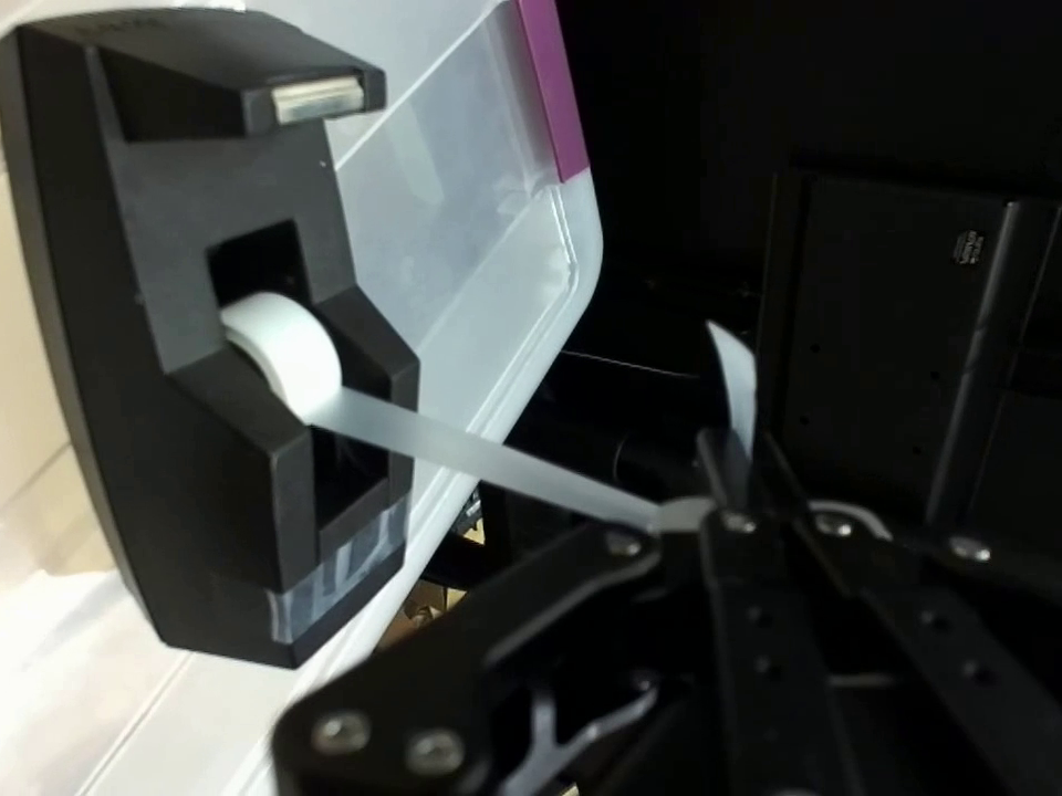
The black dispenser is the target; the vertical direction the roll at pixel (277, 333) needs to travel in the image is up.
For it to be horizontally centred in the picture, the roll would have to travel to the right.
